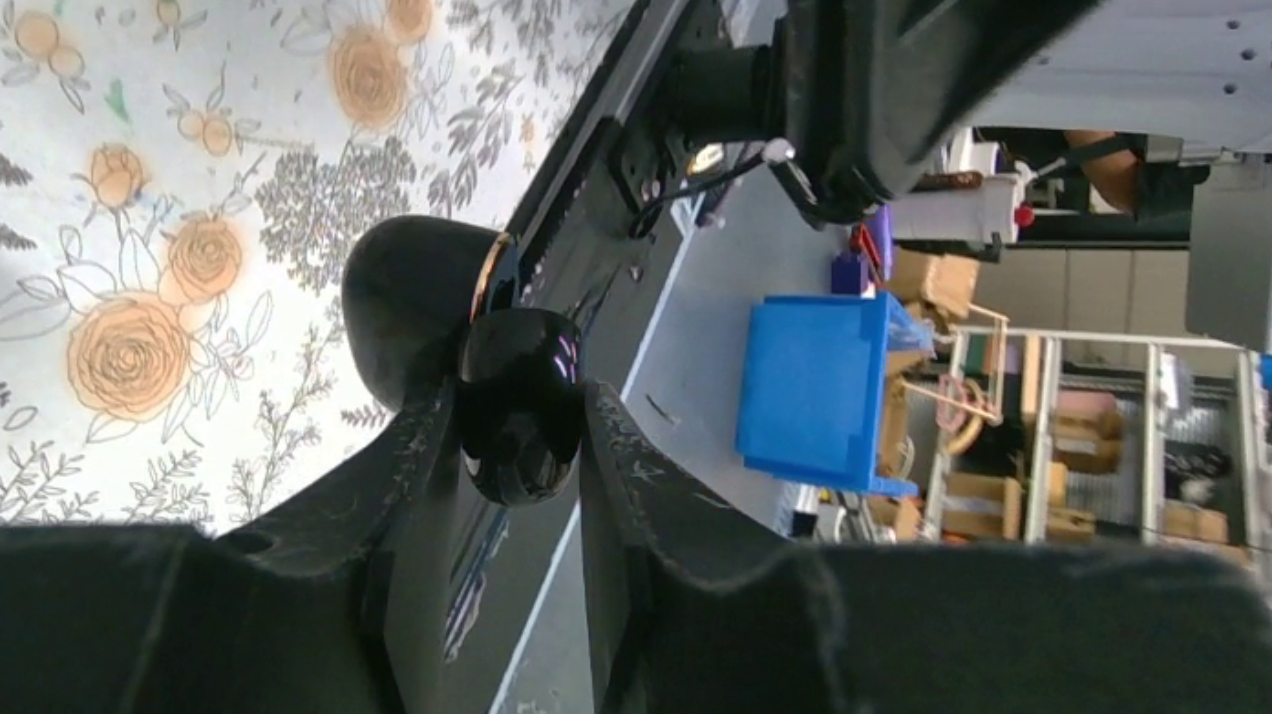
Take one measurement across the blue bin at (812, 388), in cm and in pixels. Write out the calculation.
Actual size ≈ 15.1 cm
Edges: (820, 297), (827, 486)
Size in pixels = √((827 − 820)² + (486 − 297)²) = 189 px
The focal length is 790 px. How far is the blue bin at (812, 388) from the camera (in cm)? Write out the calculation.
Depth = focal length × actual size / size in pixels = 790 × 15.1 / 189 = 63.1 cm
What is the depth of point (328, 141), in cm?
31.0
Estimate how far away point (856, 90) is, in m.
0.161
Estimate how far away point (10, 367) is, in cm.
22.2
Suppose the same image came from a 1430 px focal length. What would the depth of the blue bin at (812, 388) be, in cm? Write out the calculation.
Depth = focal length × actual size / size in pixels = 1430 × 15.1 / 189 = 114.2 cm
